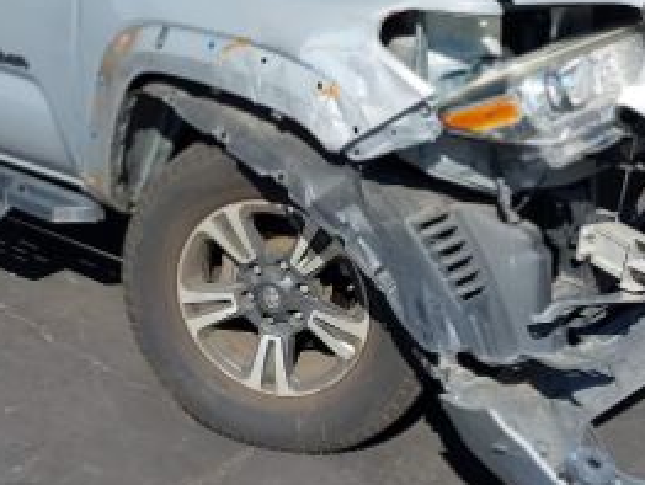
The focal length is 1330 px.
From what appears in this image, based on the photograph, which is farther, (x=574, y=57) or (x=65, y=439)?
(x=65, y=439)

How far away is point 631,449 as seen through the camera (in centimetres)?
368

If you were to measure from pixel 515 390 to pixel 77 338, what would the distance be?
70.5 inches

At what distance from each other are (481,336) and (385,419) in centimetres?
57

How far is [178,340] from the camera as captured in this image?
12.3 ft

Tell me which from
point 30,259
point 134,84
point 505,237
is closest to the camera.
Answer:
point 505,237

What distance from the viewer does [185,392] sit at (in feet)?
12.4

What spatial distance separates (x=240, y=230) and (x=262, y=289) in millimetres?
167

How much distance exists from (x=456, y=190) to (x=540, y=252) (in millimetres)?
242

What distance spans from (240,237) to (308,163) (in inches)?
18.3

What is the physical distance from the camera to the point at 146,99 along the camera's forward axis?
3669 mm

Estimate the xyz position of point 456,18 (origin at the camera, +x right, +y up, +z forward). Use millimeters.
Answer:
(312, 520, 3072)

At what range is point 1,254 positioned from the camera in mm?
5027

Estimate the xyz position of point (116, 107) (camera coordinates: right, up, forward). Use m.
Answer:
(-0.57, 0.37, 3.64)

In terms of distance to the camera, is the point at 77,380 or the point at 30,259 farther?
the point at 30,259

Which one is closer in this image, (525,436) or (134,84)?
(525,436)

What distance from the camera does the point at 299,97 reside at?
10.1 ft

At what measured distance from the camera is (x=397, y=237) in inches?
119

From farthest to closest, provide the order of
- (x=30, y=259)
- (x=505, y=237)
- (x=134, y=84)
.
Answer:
1. (x=30, y=259)
2. (x=134, y=84)
3. (x=505, y=237)

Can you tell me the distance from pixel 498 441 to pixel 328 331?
66 cm

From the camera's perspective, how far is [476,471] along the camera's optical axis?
3.63m

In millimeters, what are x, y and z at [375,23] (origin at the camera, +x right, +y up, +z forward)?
(121, 498, 3006)

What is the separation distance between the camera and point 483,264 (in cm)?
299
